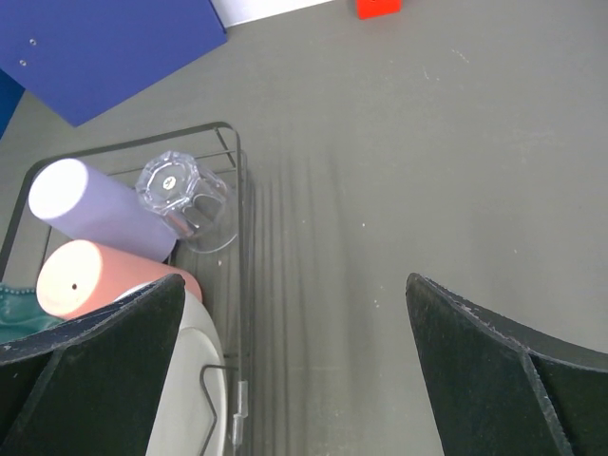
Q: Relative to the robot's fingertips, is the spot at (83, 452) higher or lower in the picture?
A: The spot at (83, 452) is lower in the picture.
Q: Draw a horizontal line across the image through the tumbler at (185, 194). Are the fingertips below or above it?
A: The fingertips appear below the tumbler at (185, 194) in the image.
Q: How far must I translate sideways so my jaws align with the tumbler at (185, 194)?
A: Probably 10.3 cm to the left.
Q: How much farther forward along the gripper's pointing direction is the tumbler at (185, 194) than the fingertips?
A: The tumbler at (185, 194) is 16.3 cm ahead.
